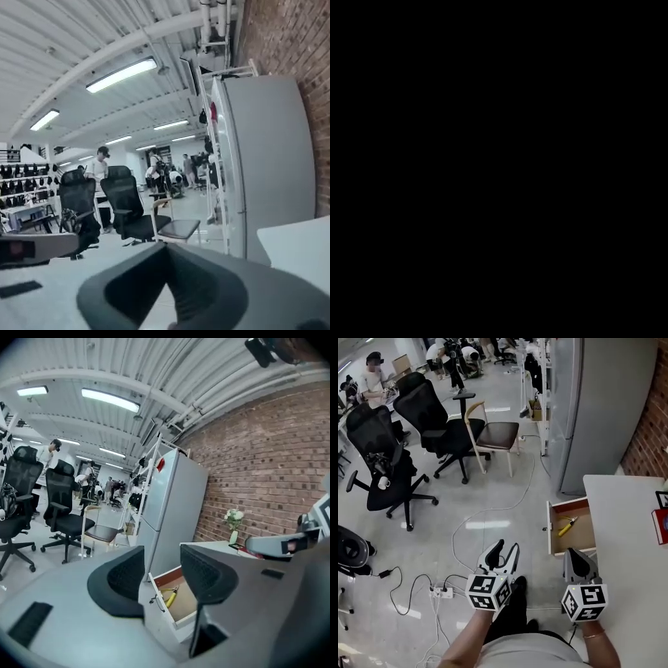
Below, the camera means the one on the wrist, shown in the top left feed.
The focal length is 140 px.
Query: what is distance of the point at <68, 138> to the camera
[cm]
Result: 361.8 centimetres
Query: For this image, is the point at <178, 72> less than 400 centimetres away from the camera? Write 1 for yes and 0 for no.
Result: 1
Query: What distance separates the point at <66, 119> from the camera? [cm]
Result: 307.5 centimetres
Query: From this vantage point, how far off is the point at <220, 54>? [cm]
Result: 171.8 centimetres
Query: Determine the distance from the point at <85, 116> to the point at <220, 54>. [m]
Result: 3.245 metres
